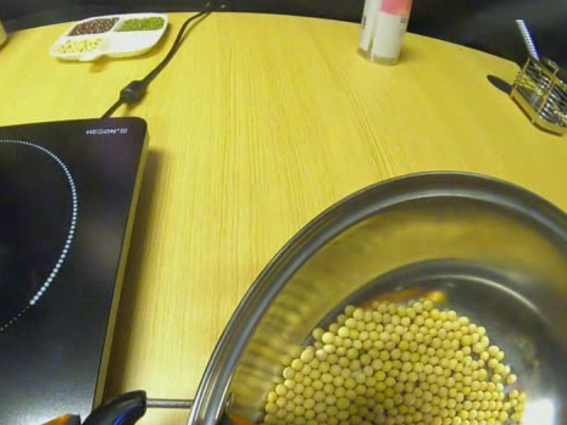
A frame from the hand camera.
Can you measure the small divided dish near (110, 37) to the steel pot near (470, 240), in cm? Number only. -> 51.7
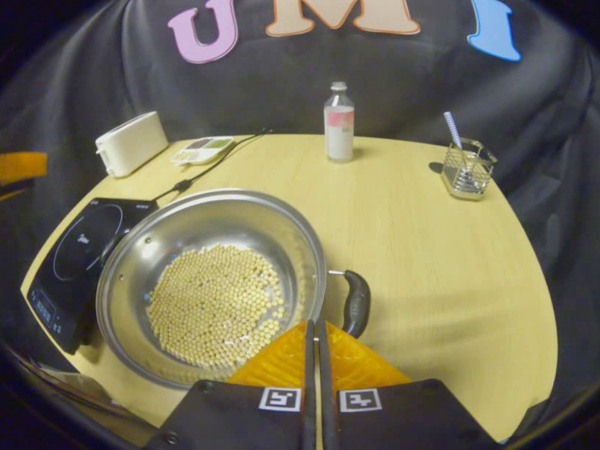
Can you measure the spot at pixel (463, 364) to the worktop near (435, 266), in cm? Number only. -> 15.8
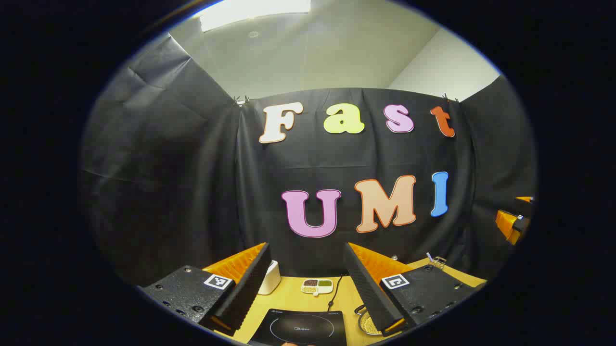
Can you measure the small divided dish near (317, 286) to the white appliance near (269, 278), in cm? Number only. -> 24.0
